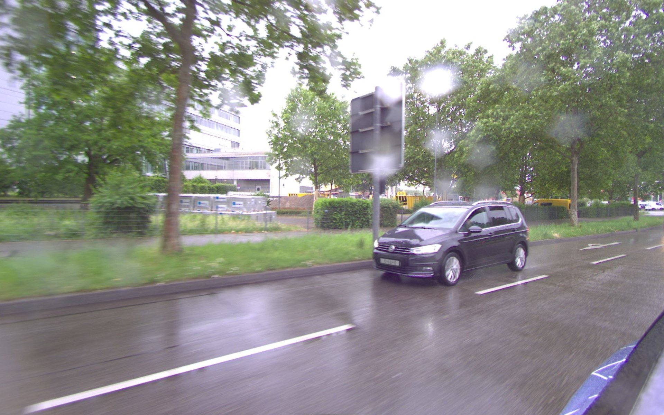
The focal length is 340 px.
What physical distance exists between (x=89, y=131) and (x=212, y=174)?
2176 inches

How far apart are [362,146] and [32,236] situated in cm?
1231

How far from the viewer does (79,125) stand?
710 inches

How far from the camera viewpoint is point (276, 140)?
3263cm

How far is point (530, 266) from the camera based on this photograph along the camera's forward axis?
8.75m

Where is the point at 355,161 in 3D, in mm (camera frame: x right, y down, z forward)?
(1020, -1490, 12616)

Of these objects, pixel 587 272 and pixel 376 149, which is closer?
pixel 587 272

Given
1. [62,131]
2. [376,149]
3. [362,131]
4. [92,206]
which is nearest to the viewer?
[376,149]

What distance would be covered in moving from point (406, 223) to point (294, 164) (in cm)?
2850

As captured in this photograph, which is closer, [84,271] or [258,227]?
[84,271]

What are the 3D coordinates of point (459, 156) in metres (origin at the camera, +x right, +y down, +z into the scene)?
(10.40, -3.59, 27.00)

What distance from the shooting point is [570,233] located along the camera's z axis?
54.3ft

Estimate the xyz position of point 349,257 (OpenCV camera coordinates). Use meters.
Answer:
(0.54, 1.31, 8.59)

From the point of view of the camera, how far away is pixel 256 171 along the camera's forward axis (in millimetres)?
68260

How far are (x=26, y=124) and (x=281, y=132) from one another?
1856cm

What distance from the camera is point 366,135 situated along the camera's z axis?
12107 millimetres

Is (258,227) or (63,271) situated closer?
(63,271)

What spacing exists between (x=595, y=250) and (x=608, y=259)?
8.64 feet

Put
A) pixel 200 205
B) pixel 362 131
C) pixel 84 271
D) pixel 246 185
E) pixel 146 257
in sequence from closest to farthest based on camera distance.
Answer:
pixel 84 271, pixel 146 257, pixel 362 131, pixel 200 205, pixel 246 185

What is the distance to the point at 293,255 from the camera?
8595 mm

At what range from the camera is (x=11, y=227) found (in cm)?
1262

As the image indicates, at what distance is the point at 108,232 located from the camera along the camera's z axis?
45.3ft

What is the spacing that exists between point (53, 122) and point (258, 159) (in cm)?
5129
